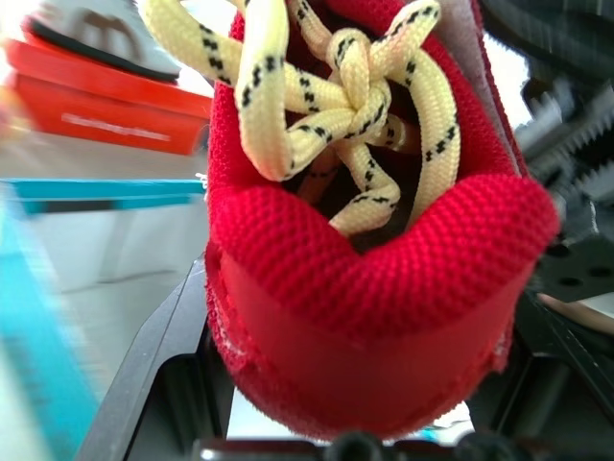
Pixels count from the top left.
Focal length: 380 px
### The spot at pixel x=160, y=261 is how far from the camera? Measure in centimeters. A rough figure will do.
29cm

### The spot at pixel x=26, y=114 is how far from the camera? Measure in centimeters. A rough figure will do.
29cm

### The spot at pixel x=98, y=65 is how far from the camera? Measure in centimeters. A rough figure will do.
30cm

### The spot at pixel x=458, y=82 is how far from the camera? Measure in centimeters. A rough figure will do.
6cm

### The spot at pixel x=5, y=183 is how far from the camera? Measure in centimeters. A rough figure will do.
18cm

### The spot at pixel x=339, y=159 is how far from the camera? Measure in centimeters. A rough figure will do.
7cm

